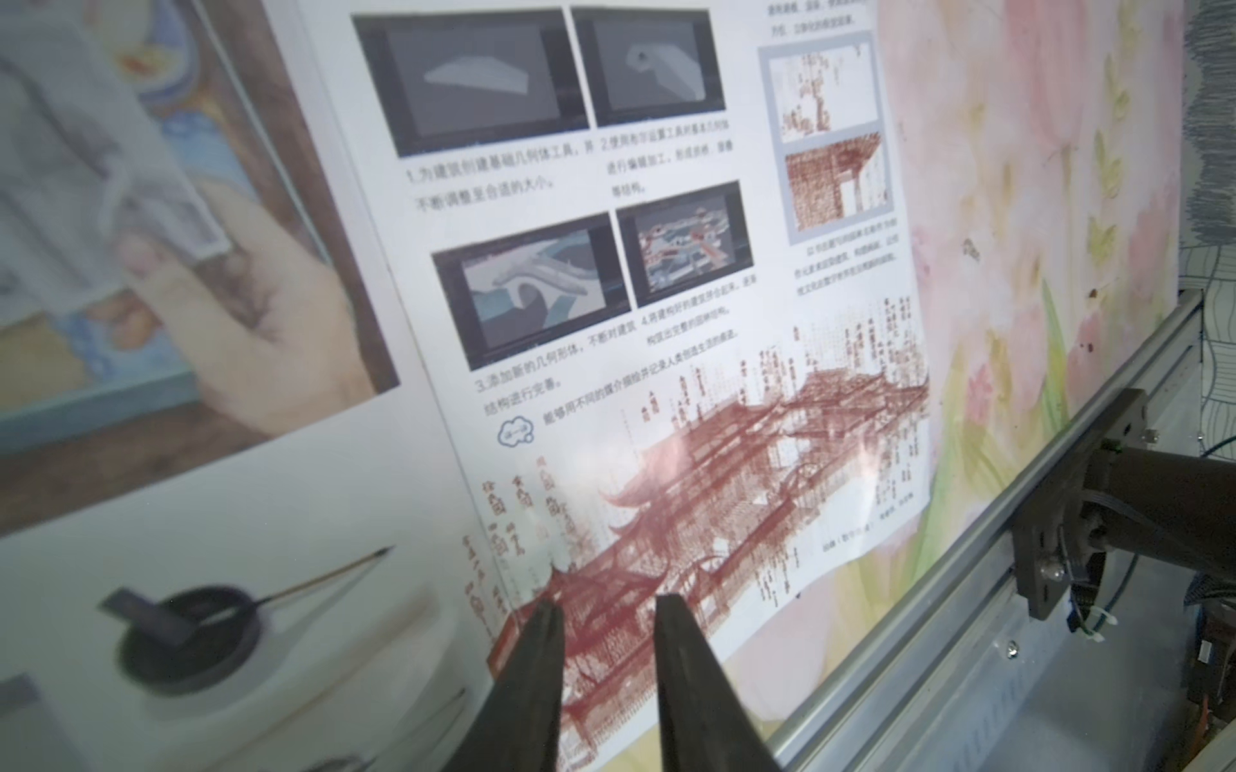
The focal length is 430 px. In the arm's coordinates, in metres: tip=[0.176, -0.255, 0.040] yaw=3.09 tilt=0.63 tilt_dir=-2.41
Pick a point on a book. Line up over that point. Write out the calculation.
Book: at (670, 267)
Spot straight below the gripper: (569, 572)
Error right in the image ~ 0.029 m
Error up in the image ~ 0.079 m
Image right, in the arm's axes = (cos(yaw), sin(yaw)) = (cos(3.09), sin(3.09)) = (-0.999, 0.052)
Image up, in the arm's axes = (-sin(yaw), cos(yaw)) = (-0.052, -0.999)
Move = error right * image right + error up * image up = 0.029 * (-0.999, 0.052) + 0.079 * (-0.052, -0.999) = (-0.033, -0.077) m
Goal = tip + move = (0.176, -0.255) + (-0.033, -0.077) = (0.143, -0.332) m
Length of the move = sqrt((-0.033)**2 + (-0.077)**2) = 0.084 m
Lined up before moving (within 0.02 m)? 0.084 >= 0.02, so no
